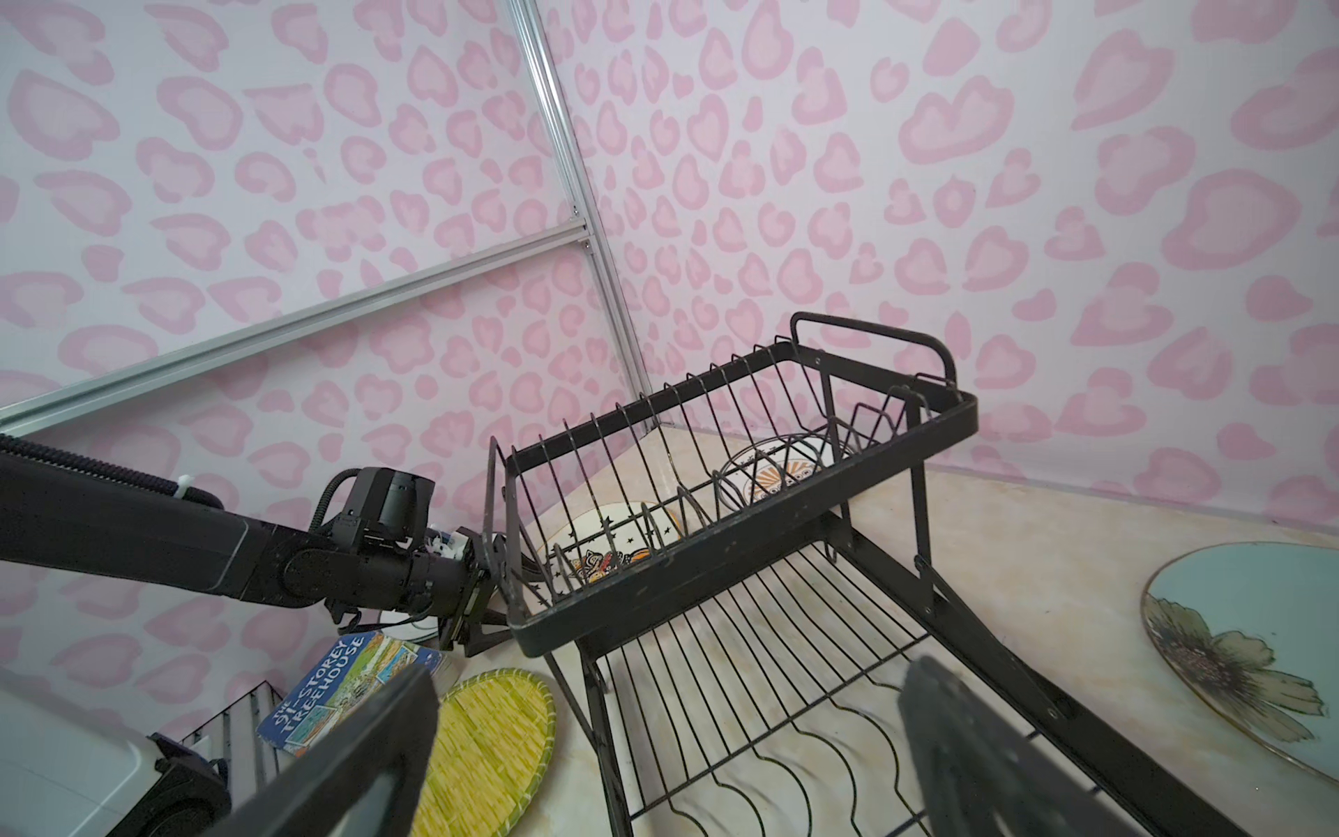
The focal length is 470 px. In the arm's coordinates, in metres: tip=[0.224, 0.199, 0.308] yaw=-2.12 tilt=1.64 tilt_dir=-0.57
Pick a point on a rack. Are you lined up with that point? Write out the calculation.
Rack: pixel (690, 559)
Spot straight below the gripper: below the picture
Gap right in the picture: about -0.004 m
Gap up in the picture: about 0.114 m
Picture right, in the arm's axes = (cos(yaw), sin(yaw)) = (cos(-2.12), sin(-2.12)) = (-0.522, -0.853)
Picture up, in the arm's axes = (-sin(yaw), cos(yaw)) = (0.853, -0.522)
Move = gap right * picture right + gap up * picture up = -0.004 * (-0.522, -0.853) + 0.114 * (0.853, -0.522) = (0.099, -0.056) m
New position = tip + move = (0.224, 0.199) + (0.099, -0.056) = (0.323, 0.143) m
Distance to move = sqrt(0.099^2 + (-0.056)^2) = 0.114 m
Lined up (within 0.02 m)? 0.114 >= 0.02, so no
